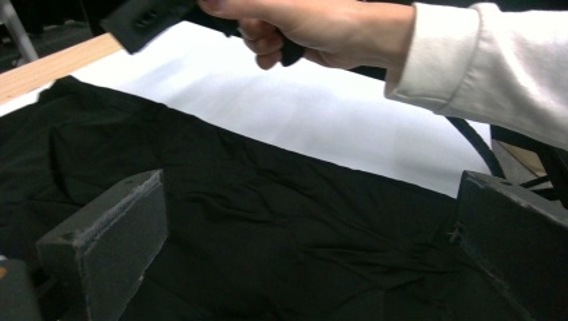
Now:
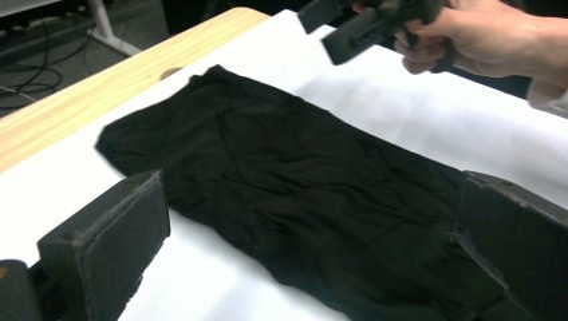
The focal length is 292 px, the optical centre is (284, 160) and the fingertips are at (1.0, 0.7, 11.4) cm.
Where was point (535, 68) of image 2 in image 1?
[373, 56]
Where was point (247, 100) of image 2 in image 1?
[103, 112]
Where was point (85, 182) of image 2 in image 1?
out of view
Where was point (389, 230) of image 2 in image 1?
[243, 237]
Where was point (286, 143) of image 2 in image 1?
[137, 154]
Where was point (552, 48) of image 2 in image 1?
[379, 33]
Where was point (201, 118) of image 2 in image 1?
[34, 134]
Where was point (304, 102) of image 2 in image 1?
[167, 108]
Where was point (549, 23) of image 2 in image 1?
[369, 6]
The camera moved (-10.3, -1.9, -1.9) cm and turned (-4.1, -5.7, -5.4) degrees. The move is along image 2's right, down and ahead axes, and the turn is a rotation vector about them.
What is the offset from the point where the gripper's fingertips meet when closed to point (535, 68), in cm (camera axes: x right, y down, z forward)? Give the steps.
Match in image 1: (373, 56)
Lens distortion: small
With the camera's turn undone = (373, 56) rotated by (4.1, 5.7, 5.4) degrees = (420, 38)
Parallax in x = 420 − 535 = -115 px
Pixels from centre = 420 − 284 = 136 px
Depth = (focal length × move right − pixels from centre × move ahead) / parallax = (292 × (-10.3) − 136 × (-1.9)) / (-115) = (-3007.6 − (-258.4)) / (-115) = -2749.2 / (-115) = 23.9 cm
Right of the camera ≈ 20.8 cm
Down from the camera ≈ -7.6 cm
From the fingertips = (right, down, depth) − fingertips = (20.8, -7.6, 23.9) − (1.0, 0.7, 11.4) = (19.8, -8.3, 12.5) cm
Would the fingertips close on that exact spot? no
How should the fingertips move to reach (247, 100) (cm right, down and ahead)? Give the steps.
Match in image 1: (103, 112)
Lens distortion: small
With the camera's turn undone = (103, 112) rotated by (4.1, 5.7, 5.4) degrees = (144, 78)
Parallax in x = 144 − 247 = -103 px
Pixels from centre = 144 − 284 = -140 px
Depth = (focal length × move right − pixels from centre × move ahead) / parallax = (292 × (-10.3) − (-140) × (-1.9)) / (-103) = (-3007.6 − 266) / (-103) = -3273.6 / (-103) = 31.8 cm
Right of the camera = (x − centre x) × depth / focal length = (247 − 284) × 31.8 / 292 = -4.0 cm
Down from the camera = (y − centre y) × depth / focal length = (100 − 160) × 31.8 / 292 = -6.5 cm
From the fingertips = (right, down, depth) − fingertips = (-4.0, -6.5, 31.8) − (1.0, 0.7, 11.4) = (-5.0, -7.2, 20.4) cm
Would the fingertips close on that exact spot? no
